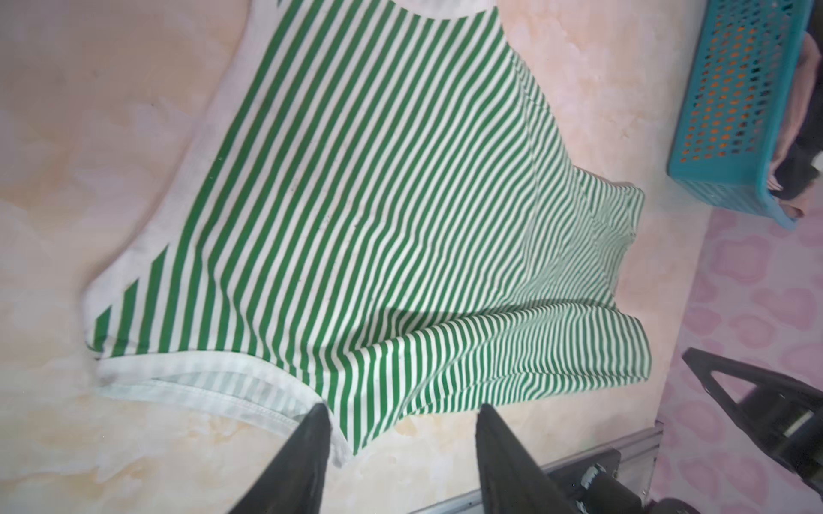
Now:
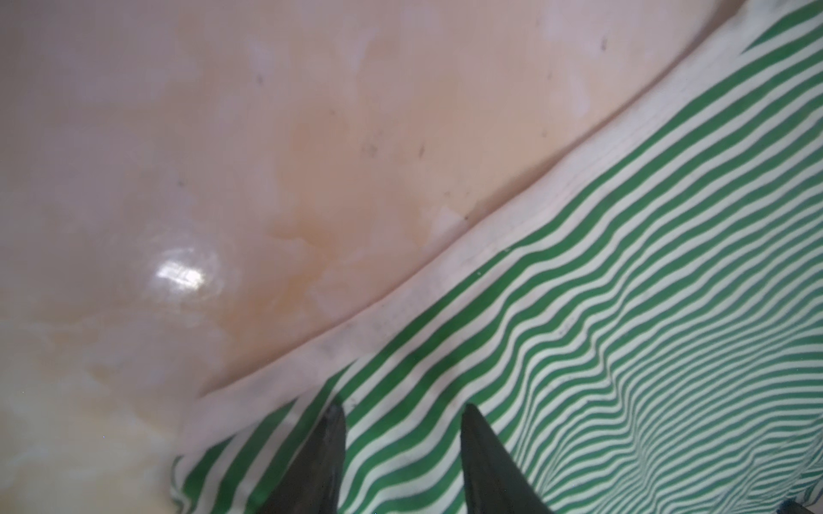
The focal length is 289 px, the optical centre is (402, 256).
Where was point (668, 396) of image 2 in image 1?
[409, 193]
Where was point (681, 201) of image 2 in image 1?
[309, 61]
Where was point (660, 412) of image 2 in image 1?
[412, 206]
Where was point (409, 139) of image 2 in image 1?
[81, 68]
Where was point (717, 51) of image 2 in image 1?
out of view
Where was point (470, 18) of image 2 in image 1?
out of view
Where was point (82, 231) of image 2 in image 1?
out of view
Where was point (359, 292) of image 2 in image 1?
[102, 165]
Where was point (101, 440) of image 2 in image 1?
out of view
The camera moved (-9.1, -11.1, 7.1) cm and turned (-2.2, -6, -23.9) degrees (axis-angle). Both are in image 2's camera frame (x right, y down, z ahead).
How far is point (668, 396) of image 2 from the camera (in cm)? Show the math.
Match in image 1: (409, 193)
Lens distortion: small
Without the rotation = (409, 193) rotated by (2.2, 6, 23.9) degrees = (467, 195)
Disparity in x = 467 - 668 = -201 px
Pixels from centre = 467 - 402 = 65 px
Depth = (focal length * move right - pixels from centre * move ahead) / disparity = (289 * (-9.1) - 65 * 7.1) / (-201) = (-2629.9 - 461.5) / (-201) = -3091.4 / (-201) = 15.4 cm
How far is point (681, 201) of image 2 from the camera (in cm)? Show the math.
Match in image 1: (309, 61)
Lens distortion: small, but non-square pixels can throw off triangulation
Estimated depth: about 10.7 cm
